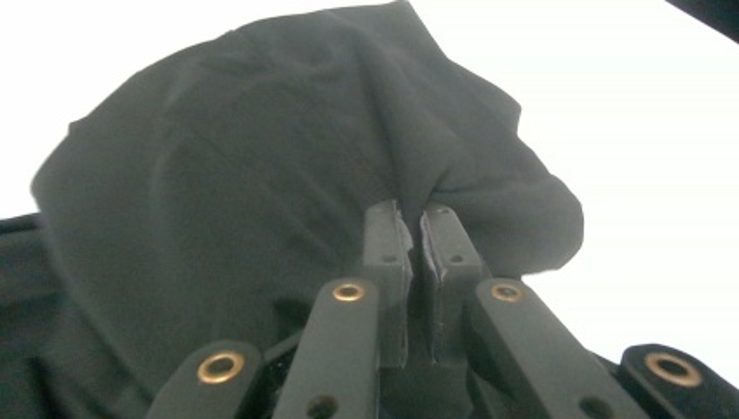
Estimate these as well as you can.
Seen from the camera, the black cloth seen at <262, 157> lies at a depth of 164 millimeters.
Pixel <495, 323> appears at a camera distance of 64 millimeters.
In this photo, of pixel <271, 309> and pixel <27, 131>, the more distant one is pixel <27, 131>.
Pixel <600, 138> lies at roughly 248 millimeters from the camera.
